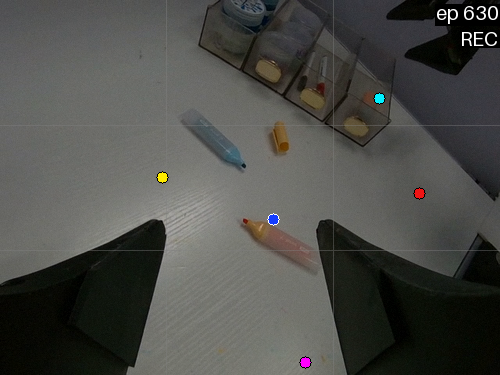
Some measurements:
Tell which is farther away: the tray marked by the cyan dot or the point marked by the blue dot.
tray marked by the cyan dot
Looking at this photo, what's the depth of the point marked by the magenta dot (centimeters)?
29.5
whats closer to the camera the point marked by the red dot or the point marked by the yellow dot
point marked by the yellow dot
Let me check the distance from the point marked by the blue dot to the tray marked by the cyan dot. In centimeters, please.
35.8
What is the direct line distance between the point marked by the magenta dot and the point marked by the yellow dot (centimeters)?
24.1
